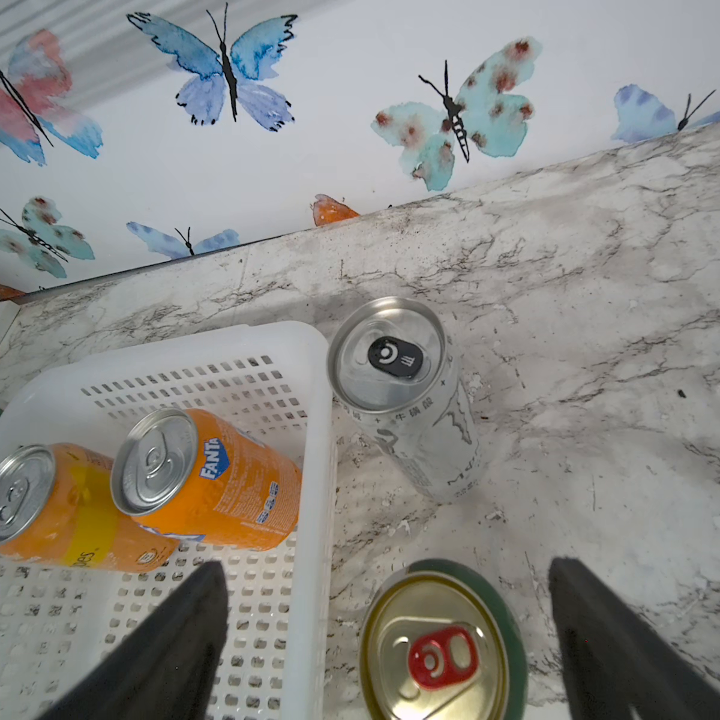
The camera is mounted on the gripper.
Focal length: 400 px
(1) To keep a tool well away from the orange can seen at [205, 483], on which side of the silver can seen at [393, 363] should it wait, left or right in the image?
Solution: right
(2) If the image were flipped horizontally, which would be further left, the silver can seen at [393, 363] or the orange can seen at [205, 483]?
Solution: the silver can
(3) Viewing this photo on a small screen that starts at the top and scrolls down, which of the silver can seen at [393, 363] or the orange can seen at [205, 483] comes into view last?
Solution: the orange can
